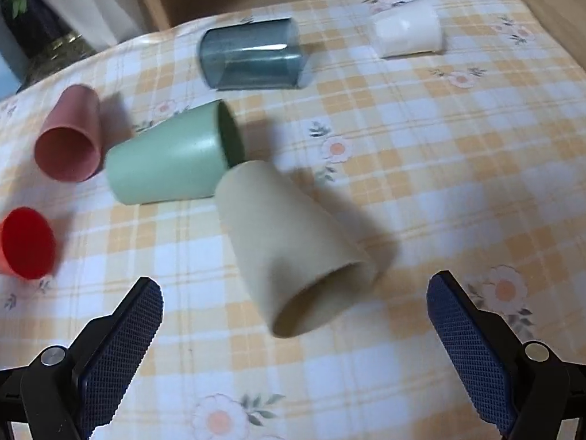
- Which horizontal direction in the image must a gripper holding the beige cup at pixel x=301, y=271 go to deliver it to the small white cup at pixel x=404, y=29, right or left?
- right
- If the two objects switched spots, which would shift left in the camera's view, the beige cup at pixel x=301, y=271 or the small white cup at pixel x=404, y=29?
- the small white cup
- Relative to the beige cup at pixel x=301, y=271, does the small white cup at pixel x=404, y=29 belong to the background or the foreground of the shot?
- the background
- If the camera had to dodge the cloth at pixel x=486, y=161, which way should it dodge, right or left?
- left
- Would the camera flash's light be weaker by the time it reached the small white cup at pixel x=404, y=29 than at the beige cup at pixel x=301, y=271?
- yes
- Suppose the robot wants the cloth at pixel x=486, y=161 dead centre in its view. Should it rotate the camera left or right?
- right
